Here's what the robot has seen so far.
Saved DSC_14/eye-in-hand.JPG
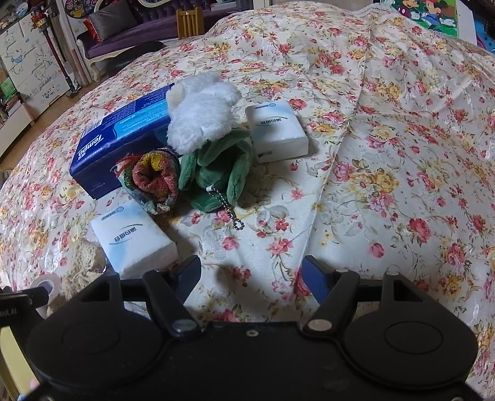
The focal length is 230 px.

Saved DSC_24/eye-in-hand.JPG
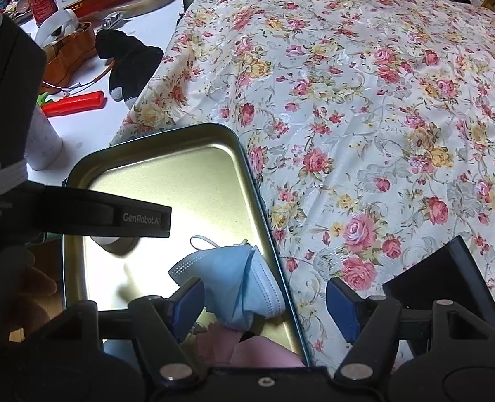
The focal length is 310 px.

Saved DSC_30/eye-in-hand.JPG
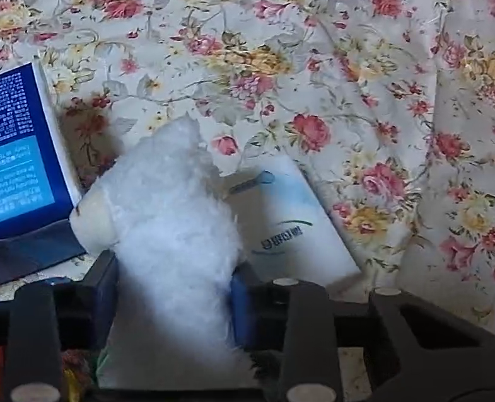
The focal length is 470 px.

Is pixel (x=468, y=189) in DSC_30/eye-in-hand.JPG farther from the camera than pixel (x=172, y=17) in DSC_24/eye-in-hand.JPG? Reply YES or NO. NO
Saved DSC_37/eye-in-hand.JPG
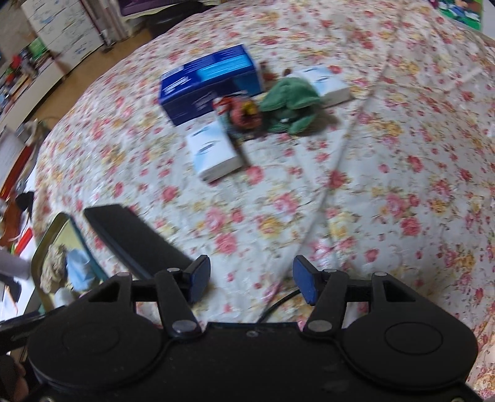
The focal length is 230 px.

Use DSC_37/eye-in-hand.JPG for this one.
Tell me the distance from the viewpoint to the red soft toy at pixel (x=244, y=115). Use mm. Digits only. 257
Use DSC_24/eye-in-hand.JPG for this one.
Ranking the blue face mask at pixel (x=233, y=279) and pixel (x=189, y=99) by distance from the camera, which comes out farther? pixel (x=189, y=99)
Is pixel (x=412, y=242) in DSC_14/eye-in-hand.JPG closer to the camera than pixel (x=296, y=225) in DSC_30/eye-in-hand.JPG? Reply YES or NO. YES
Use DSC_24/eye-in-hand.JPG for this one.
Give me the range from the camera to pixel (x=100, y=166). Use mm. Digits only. 329
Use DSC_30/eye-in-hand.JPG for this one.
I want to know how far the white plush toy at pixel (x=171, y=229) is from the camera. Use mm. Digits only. 127
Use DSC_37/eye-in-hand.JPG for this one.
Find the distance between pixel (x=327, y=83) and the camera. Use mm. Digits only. 273
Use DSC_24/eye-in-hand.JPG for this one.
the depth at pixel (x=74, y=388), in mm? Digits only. 45
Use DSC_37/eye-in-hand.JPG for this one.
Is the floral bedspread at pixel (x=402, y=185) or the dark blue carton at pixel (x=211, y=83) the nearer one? floral bedspread
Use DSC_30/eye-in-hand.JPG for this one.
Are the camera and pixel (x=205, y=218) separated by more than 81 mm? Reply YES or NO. YES
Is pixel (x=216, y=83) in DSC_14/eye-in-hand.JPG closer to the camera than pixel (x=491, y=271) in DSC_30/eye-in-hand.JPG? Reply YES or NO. YES
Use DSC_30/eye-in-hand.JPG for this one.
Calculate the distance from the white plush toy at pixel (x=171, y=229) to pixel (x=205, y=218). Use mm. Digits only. 10
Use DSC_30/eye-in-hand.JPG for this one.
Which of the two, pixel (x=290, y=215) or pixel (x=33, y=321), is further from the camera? pixel (x=290, y=215)
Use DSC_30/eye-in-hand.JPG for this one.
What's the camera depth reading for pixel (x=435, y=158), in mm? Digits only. 281
